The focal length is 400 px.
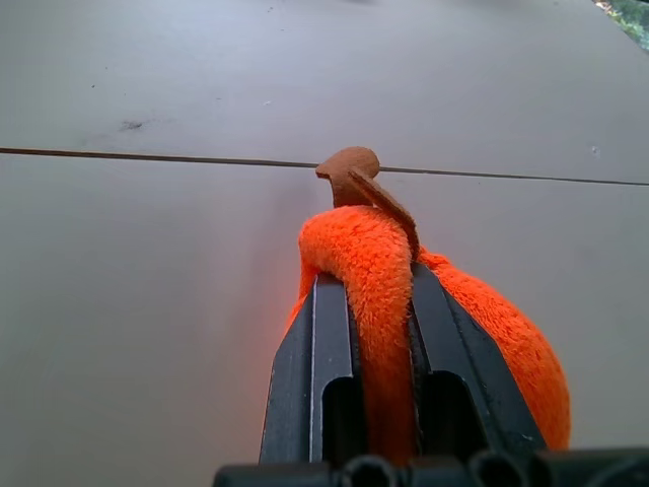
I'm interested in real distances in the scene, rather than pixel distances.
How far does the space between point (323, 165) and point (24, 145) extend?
11.3cm

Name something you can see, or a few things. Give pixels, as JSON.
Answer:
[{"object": "small brown stalk", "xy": [349, 168]}, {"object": "orange plush toy", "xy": [486, 324]}]

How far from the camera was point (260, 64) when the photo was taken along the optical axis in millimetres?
205

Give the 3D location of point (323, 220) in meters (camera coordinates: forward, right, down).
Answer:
(0.092, 0.001, -0.005)

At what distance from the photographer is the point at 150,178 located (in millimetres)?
148

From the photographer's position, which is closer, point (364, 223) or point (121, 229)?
point (364, 223)

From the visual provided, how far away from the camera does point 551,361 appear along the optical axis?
0.264 feet

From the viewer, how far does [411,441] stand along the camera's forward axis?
6.8 cm

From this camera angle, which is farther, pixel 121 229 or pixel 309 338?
pixel 121 229

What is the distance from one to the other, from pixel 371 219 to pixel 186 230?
0.075 meters

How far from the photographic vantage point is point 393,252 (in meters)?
0.077

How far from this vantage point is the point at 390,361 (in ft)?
0.230

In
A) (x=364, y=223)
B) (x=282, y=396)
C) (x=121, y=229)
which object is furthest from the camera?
(x=121, y=229)

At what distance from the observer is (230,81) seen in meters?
0.191

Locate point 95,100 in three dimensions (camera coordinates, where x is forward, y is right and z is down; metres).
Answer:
(0.165, -0.093, -0.060)

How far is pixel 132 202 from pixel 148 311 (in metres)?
0.045

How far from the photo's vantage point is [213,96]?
7.15 inches
